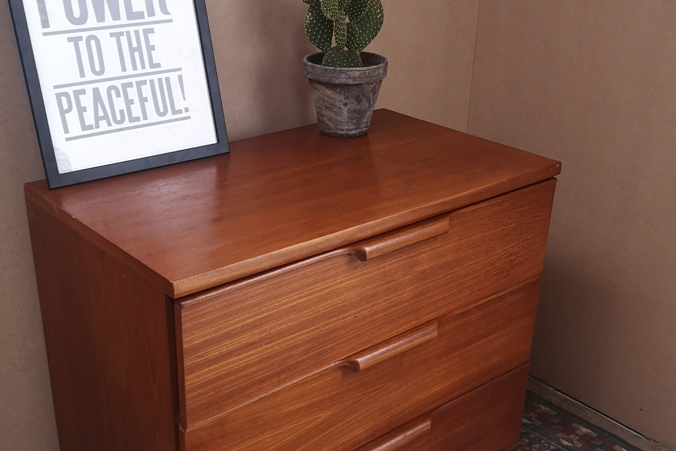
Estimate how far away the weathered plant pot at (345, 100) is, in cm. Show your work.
Edges: (362, 52), (362, 134)
Actual span ≈ 15.1 cm
Span in the image = 134 - 52 = 82 px
Focal length ≈ 800 px
Depth = focal length * actual span / span in the image = 800 * 15.1 / 82 = 147.3 cm
